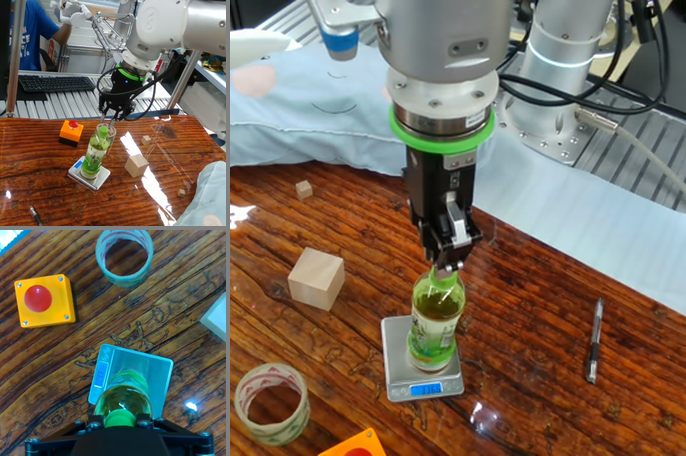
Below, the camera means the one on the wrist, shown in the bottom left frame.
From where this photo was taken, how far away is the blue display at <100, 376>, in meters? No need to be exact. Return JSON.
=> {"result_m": 0.48}
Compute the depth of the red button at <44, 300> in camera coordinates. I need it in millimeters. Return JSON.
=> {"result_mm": 416}
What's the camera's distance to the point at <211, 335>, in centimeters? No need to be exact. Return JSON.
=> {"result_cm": 47}
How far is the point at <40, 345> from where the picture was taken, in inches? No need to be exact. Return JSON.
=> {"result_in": 20}
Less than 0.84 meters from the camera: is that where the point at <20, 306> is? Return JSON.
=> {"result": true}
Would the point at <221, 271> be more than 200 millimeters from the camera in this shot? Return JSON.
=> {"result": true}
